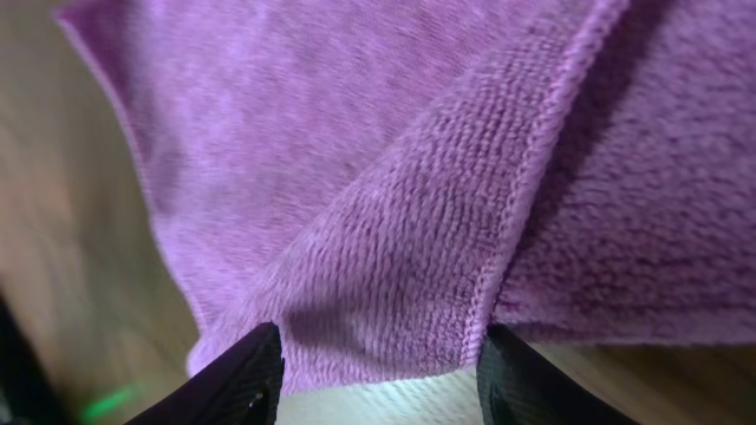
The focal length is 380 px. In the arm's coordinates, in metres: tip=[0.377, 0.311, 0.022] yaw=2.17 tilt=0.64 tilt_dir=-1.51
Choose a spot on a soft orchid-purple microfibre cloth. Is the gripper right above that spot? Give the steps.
Soft orchid-purple microfibre cloth: pixel (437, 167)
Spot straight below the gripper: (397, 334)
Gap right in the image ≈ 0.011 m
Gap up in the image ≈ 0.046 m
Image right, in the arm's axes = (cos(yaw), sin(yaw)) = (cos(2.17), sin(2.17)) = (-0.564, 0.826)
Image up, in the arm's axes = (-sin(yaw), cos(yaw)) = (-0.826, -0.564)
Move = gap right × image right + gap up × image up = 0.011 × (-0.564, 0.826) + 0.046 × (-0.826, -0.564) = (-0.044, -0.017) m
Target = tip + move = (0.377, 0.311) + (-0.044, -0.017) = (0.333, 0.294) m
Length of the move = √((-0.044)² + (-0.017)²) = 0.047 m
Lined up (within 0.02 m)? 0.047 ≥ 0.02, so no
